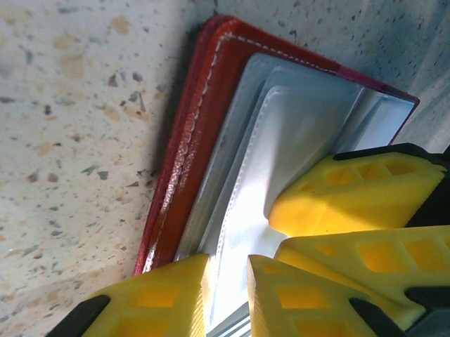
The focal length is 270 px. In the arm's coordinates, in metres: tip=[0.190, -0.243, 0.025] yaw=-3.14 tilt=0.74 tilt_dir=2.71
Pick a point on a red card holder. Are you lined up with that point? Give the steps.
Red card holder: pixel (227, 41)
Spot straight below the gripper: (215, 253)
Gap right in the image ≈ 0.007 m
Gap up in the image ≈ 0.070 m
Image right, in the arm's axes = (cos(yaw), sin(yaw)) = (cos(-3.14), sin(-3.14)) = (-1.000, -0.002)
Image up, in the arm's axes = (-sin(yaw), cos(yaw)) = (0.002, -1.000)
Move = gap right × image right + gap up × image up = 0.007 × (-1.000, -0.002) + 0.070 × (0.002, -1.000) = (-0.007, -0.070) m
New position = tip + move = (0.190, -0.243) + (-0.007, -0.070) = (0.183, -0.313) m
Distance to move = √((-0.007)² + (-0.070)²) = 0.070 m
Lined up (within 0.02 m)? 0.070 ≥ 0.02, so no
